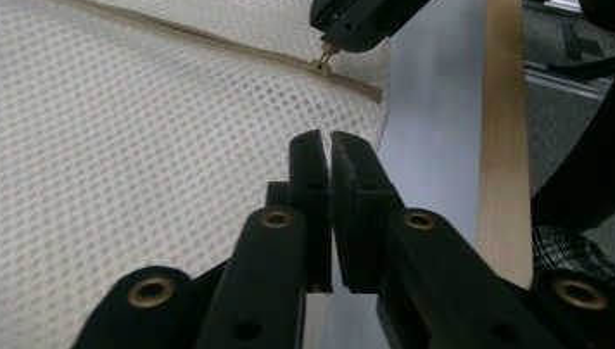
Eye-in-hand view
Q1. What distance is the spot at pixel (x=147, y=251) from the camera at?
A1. Maybe 11.9 centimetres.

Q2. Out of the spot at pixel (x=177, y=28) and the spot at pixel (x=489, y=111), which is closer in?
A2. Closer: the spot at pixel (x=177, y=28)

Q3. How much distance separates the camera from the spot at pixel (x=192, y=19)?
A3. I'd estimate 17.6 centimetres.

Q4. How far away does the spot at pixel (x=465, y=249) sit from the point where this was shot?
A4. Looks like 6.0 centimetres.

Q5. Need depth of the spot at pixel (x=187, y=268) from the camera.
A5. Approximately 11.6 centimetres.

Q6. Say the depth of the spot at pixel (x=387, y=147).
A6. The camera is 15.9 centimetres from the spot at pixel (x=387, y=147).

